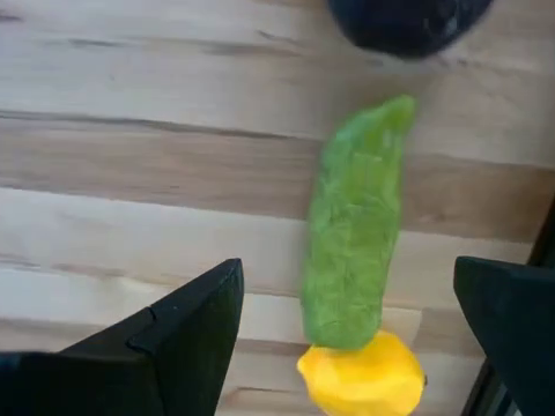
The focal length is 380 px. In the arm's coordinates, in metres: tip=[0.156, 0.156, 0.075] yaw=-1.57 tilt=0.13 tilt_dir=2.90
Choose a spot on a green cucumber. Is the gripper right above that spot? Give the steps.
Green cucumber: at (354, 227)
Spot straight below the gripper: (343, 198)
Error right in the image ≈ 0.005 m
Error up in the image ≈ -0.012 m
Image right, in the arm's axes = (cos(yaw), sin(yaw)) = (cos(-1.57), sin(-1.57)) = (0.001, -1.000)
Image up, in the arm's axes = (-sin(yaw), cos(yaw)) = (1.000, 0.001)
Move = error right · image right + error up · image up = 0.005 · (0.001, -1.000) + (-0.012) · (1.000, 0.001) = (-0.012, -0.005) m
Target = tip + move = (0.156, 0.156) + (-0.012, -0.005) = (0.144, 0.151) m
Distance to move = √((-0.012)² + (-0.005)²) = 0.013 m
Lined up (within 0.02 m)? 0.013 < 0.02, so yes
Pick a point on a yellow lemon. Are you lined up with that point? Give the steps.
Yellow lemon: at (361, 372)
Spot straight below the gripper: (343, 198)
Error right in the image ≈ 0.014 m
Error up in the image ≈ -0.101 m
Image right, in the arm's axes = (cos(yaw), sin(yaw)) = (cos(-1.57), sin(-1.57)) = (0.001, -1.000)
Image up, in the arm's axes = (-sin(yaw), cos(yaw)) = (1.000, 0.001)
Move = error right · image right + error up · image up = 0.014 · (0.001, -1.000) + (-0.101) · (1.000, 0.001) = (-0.101, -0.014) m
Target = tip + move = (0.156, 0.156) + (-0.101, -0.014) = (0.055, 0.142) m
Distance to move = √((-0.101)² + (-0.014)²) = 0.102 m
Lined up (within 0.02 m)? 0.102 ≥ 0.02, so no
